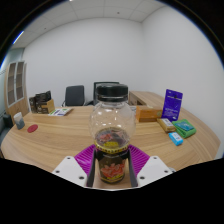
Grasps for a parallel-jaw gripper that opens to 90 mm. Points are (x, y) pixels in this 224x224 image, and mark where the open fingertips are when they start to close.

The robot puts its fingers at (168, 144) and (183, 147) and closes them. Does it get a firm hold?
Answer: No

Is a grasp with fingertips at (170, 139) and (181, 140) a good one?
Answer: Yes

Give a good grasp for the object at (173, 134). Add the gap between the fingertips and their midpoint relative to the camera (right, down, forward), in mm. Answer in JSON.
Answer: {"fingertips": [[173, 145], [184, 142]], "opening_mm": 83, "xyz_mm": [294, 143, 277]}

